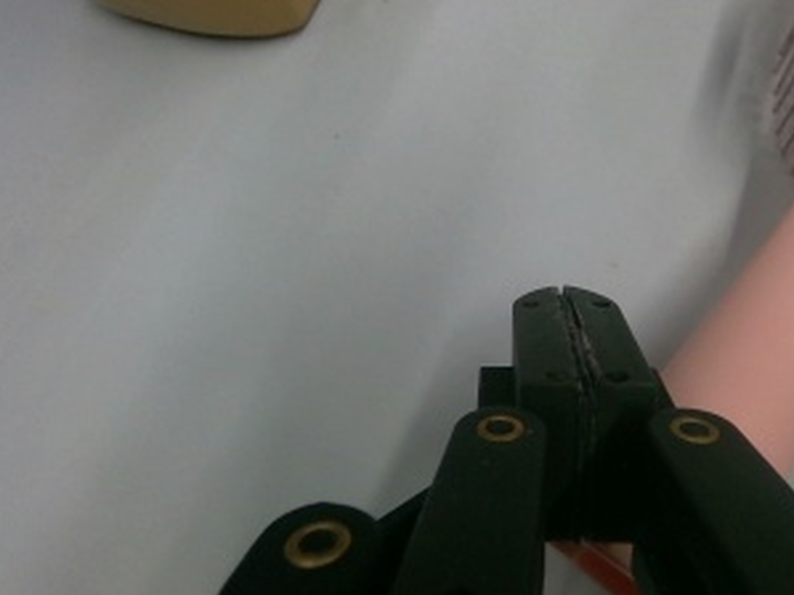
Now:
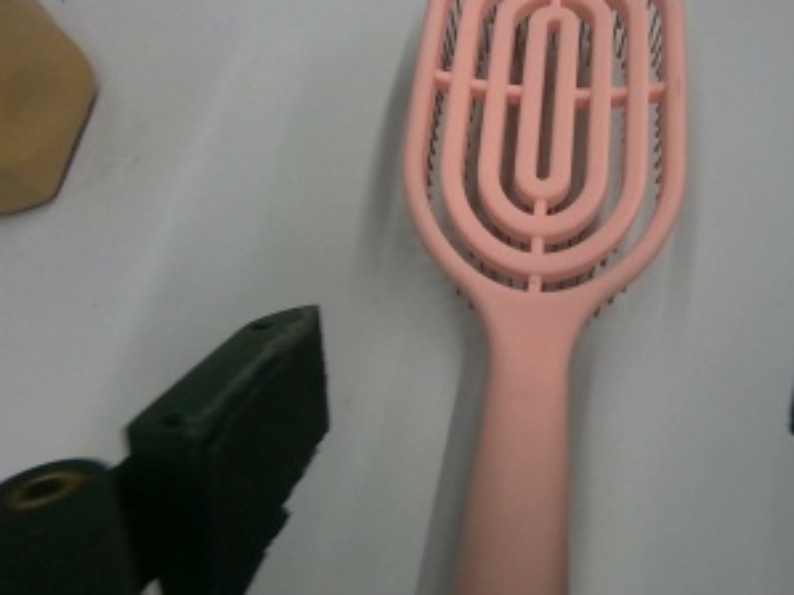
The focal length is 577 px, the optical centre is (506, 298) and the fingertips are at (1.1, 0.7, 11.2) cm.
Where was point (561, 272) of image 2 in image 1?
out of view
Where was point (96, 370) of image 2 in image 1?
[334, 200]
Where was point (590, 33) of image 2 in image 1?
out of view
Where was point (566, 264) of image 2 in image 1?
out of view
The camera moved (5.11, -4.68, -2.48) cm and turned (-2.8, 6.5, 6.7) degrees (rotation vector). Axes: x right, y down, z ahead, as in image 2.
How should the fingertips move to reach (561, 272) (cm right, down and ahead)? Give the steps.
Same point in image 1: out of view, so can't triangulate
Estimated depth ~ 14.5 cm
Right of the camera = (x - centre x) * depth / focal length = (561 - 506) * 14.5 / 577 = 1.4 cm
Down from the camera = (y - centre y) * depth / focal length = (272 - 298) * 14.5 / 577 = -0.7 cm
From the fingertips = (right, down, depth) - fingertips = (1.4, -0.7, 14.5) - (1.1, 0.7, 11.2) = (0.3, -1.4, 3.3) cm
Between the fingers? no
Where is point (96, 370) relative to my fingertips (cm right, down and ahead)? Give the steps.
Same point in image 1: (334, 200)
Lens distortion: small
With the camera's turn undone = (334, 200) rotated by (2.8, -6.5, -6.7) degrees = (245, 192)
Parallax in y = 192 - 370 = -178 px
Pixels from centre = 192 - 298 = -106 px
Depth = (focal length * move down - pixels from centre * move ahead) / parallax = (577 * (-4.68) - (-106) * (-2.48)) / (-178) = (-2700.36 - 262.88) / (-178) = -2963.24 / (-178) = 16.6 cm
Right of the camera = (x - centre x) * depth / focal length = (96 - 506) * 16.6 / 577 = -11.8 cm
Down from the camera = (y - centre y) * depth / focal length = (370 - 298) * 16.6 / 577 = 2.1 cm
From the fingertips = (right, down, depth) - fingertips = (-11.8, 2.1, 16.6) - (1.1, 0.7, 11.2) = (-12.9, 1.4, 5.4) cm
Between the fingers? no
